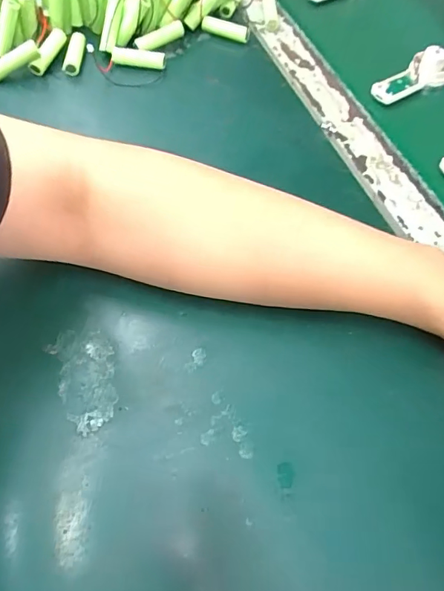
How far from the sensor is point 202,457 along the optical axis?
0.269 metres

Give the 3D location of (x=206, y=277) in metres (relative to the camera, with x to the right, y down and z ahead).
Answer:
(-0.010, -0.012, 0.299)

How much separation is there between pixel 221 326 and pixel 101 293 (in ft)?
0.262

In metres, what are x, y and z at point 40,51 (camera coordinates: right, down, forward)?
(-0.170, -0.230, 0.440)

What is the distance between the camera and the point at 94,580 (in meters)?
0.239

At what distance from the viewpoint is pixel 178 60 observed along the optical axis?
1.548 feet

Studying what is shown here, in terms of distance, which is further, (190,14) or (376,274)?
(190,14)

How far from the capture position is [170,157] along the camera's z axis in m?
0.297

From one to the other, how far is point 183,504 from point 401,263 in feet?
0.603

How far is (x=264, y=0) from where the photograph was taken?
526mm

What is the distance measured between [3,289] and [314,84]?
341 millimetres

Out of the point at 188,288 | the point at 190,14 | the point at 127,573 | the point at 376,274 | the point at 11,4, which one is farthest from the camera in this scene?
the point at 190,14

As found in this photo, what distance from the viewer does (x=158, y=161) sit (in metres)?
0.298

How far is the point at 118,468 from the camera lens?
263 mm

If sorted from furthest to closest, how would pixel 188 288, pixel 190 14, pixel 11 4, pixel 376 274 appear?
pixel 190 14
pixel 11 4
pixel 188 288
pixel 376 274

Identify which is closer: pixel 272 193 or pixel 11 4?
pixel 272 193

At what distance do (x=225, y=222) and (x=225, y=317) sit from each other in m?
0.062

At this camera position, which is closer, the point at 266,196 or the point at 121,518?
the point at 121,518

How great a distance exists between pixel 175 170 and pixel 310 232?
0.093m

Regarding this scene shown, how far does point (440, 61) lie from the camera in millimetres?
457

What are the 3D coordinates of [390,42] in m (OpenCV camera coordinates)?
(0.240, -0.360, 0.653)

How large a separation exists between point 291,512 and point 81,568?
11.1 cm

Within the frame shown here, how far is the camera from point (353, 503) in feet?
0.839
